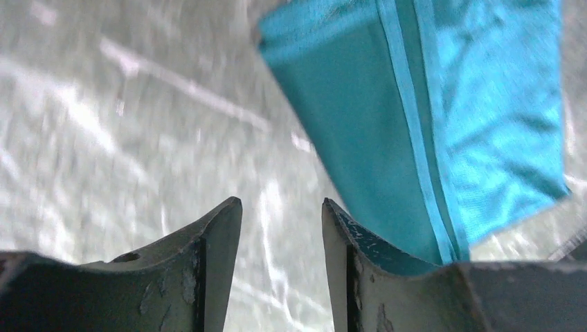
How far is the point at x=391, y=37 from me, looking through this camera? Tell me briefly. 6.5 in or so.
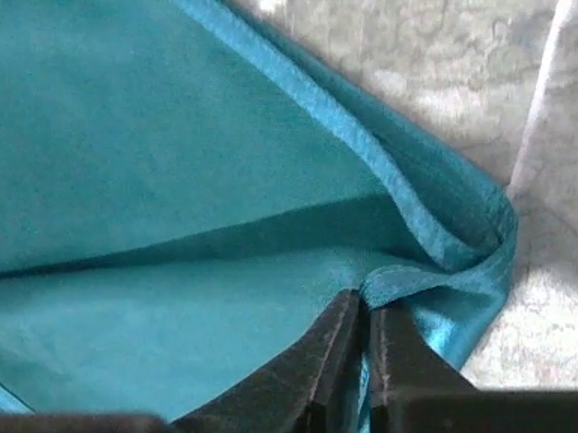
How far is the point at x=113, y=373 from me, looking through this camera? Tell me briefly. 10.6 in or so.
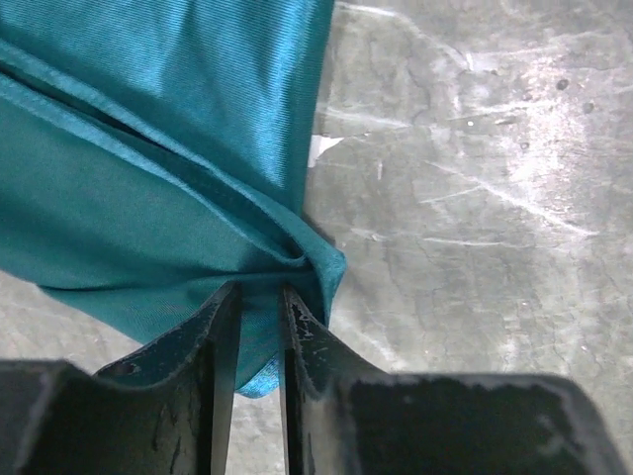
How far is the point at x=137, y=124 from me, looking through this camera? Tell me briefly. 5.3 in or so.
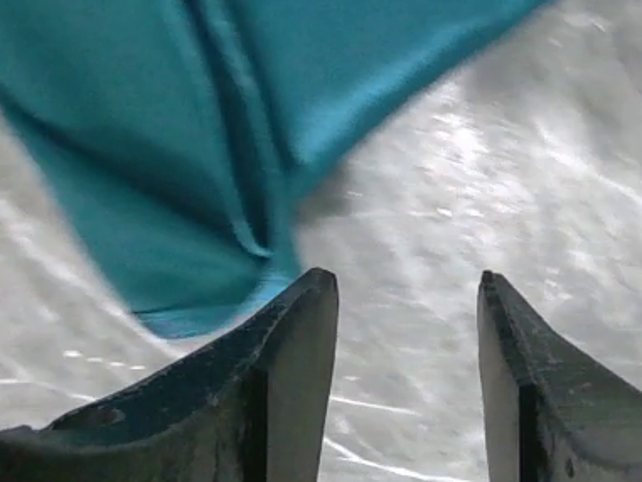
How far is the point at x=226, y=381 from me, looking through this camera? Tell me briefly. 3.6 in or so.
